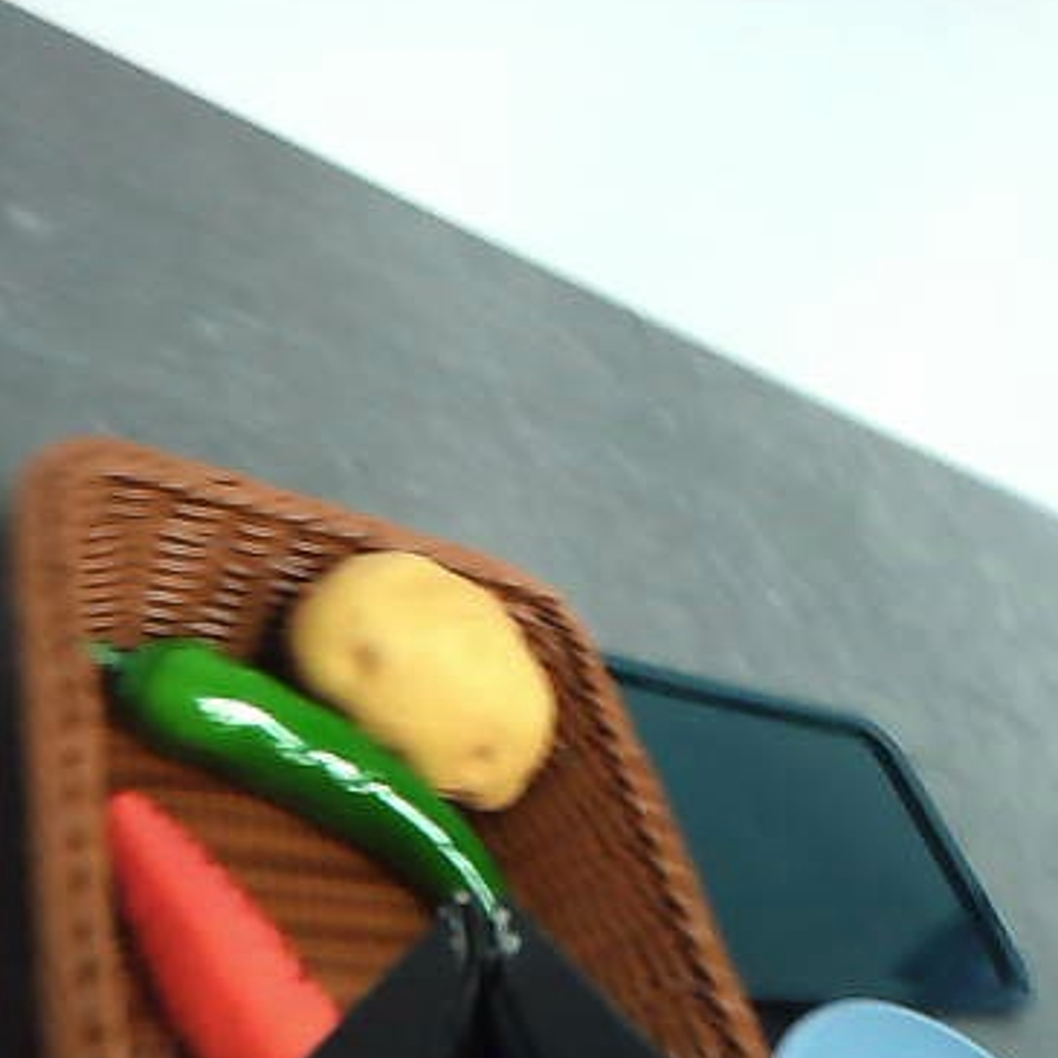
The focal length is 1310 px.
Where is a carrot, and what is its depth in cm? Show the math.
Position in the image: (215, 975)
Endpoints: (148, 972), (249, 899)
Apparent span = √((249 − 148)² + (972 − 899)²) = 125 px
Real span ≈ 2.8 cm
Distance from the camera = focal length × real span ÷ apparent span = 1310 × 2.8 ÷ 125 = 29.3 cm
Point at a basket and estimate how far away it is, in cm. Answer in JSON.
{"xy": [79, 853], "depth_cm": 26.7}
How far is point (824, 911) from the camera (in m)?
0.528
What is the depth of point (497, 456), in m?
0.626
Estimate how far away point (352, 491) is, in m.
0.534
